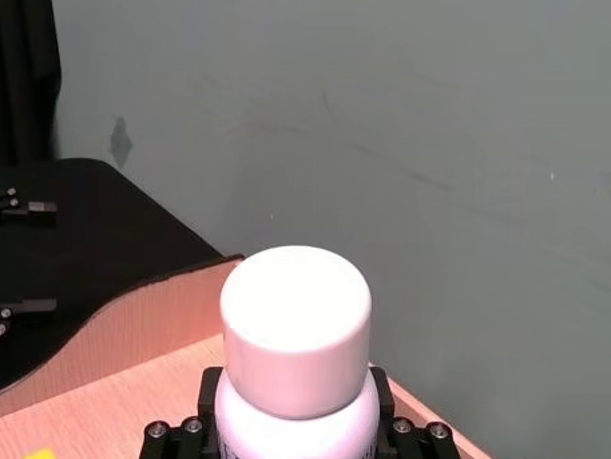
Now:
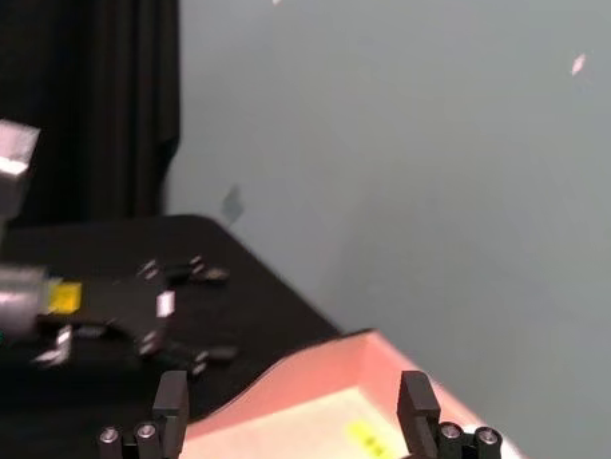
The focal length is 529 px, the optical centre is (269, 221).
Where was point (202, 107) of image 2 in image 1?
[76, 30]
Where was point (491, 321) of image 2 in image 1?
[397, 237]
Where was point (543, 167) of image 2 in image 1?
[442, 33]
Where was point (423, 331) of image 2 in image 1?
hidden
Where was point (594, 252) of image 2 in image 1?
[507, 132]
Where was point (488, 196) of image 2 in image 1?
[383, 81]
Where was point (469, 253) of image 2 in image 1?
[367, 157]
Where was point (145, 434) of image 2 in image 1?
on the gripper
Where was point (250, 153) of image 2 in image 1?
[129, 76]
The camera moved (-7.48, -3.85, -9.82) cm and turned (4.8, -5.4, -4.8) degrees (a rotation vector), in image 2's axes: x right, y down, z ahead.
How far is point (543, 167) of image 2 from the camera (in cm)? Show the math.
Match in image 1: (442, 33)
Lens distortion: small
Without the rotation = (442, 33) rotated by (-4.8, 5.4, 4.8) degrees = (508, 93)
Parallax in y = 93 - 167 = -74 px
Pixels from centre = 93 - 221 = -128 px
Depth = (focal length × move down - pixels from centre × move ahead) / parallax = (529 × (-3.85) - (-128) × (-9.82)) / (-74) = (-2036.65 - 1256.96) / (-74) = -3293.61 / (-74) = 44.5 cm
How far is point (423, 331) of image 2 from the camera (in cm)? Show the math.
Match in image 1: hidden, so can't triangulate
Depth by eye ≈ 56.7 cm
